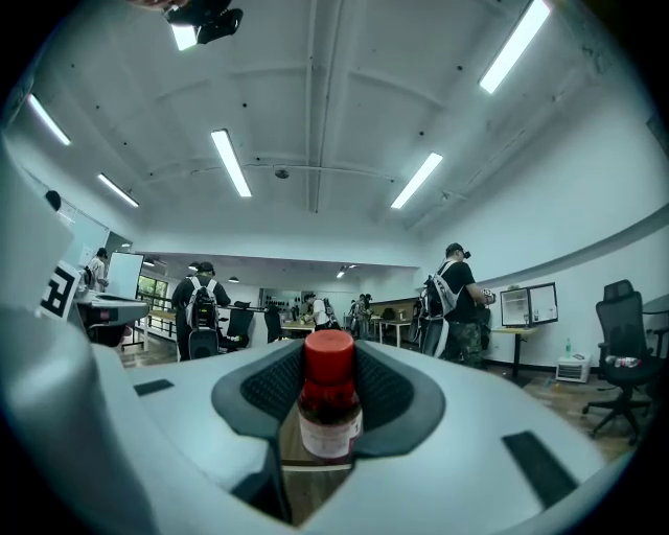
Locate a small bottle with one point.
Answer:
[329,403]

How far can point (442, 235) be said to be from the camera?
3.097 meters

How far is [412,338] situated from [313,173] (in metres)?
3.771

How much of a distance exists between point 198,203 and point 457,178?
5922 millimetres

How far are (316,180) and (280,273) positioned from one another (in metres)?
3.773

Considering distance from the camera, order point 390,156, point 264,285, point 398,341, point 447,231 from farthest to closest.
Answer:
1. point 264,285
2. point 398,341
3. point 447,231
4. point 390,156

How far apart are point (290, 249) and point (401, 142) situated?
2.876 metres

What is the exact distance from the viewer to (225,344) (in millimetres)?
2114

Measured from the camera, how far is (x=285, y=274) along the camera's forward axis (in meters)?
5.617

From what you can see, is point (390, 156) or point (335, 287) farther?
point (335, 287)

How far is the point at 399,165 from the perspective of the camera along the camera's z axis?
2332 millimetres

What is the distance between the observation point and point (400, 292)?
4.837 meters

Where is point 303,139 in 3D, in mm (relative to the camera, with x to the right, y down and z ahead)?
(-454, -1942, 2049)

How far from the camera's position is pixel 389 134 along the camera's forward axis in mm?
1831

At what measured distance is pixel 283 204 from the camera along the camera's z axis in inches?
141.66

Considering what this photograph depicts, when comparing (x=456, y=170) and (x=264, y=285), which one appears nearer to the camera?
(x=456, y=170)

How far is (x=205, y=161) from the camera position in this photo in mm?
2218

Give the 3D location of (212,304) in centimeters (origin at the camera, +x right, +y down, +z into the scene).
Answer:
(-128.0, 42.5, 141.9)
